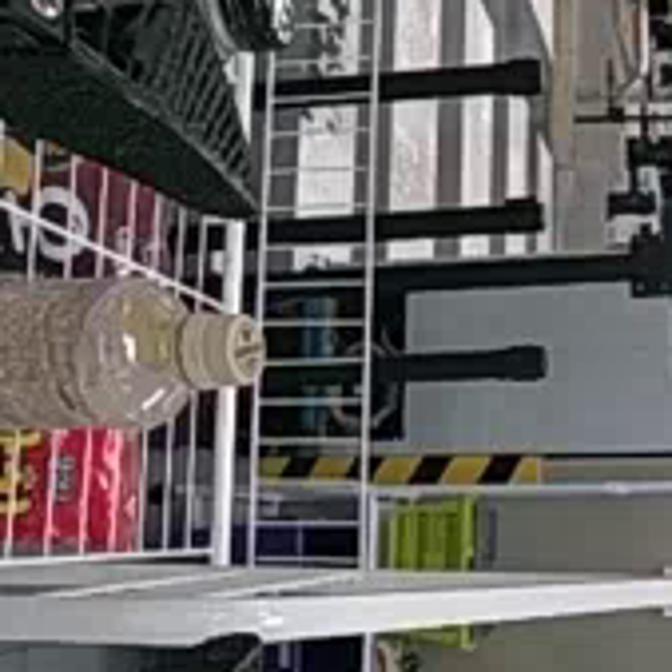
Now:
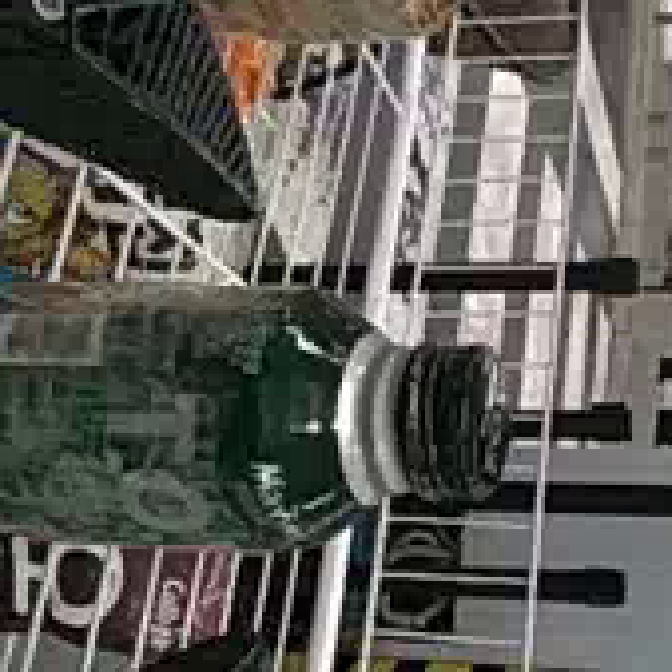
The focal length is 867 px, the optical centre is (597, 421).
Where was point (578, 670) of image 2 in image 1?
[518, 452]
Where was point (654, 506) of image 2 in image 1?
[556, 275]
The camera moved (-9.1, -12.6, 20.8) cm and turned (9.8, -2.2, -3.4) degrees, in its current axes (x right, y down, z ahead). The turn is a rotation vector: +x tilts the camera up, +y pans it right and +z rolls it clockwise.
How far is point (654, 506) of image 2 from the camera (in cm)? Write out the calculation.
Same point in image 1: (556, 275)
Lens distortion: small
With the camera's turn undone = (556, 275) rotated by (-9.8, 2.2, 3.4) degrees = (594, 423)
Disparity in y = 423 - 506 = -83 px
Pixels from centre = 423 - 421 = 2 px
Depth = (focal length * move down - pixels from centre * move ahead) / disparity = (867 * (-12.6) - 2 * 20.8) / (-83) = (-10924.2 - 41.6) / (-83) = -10965.8 / (-83) = 132.1 cm
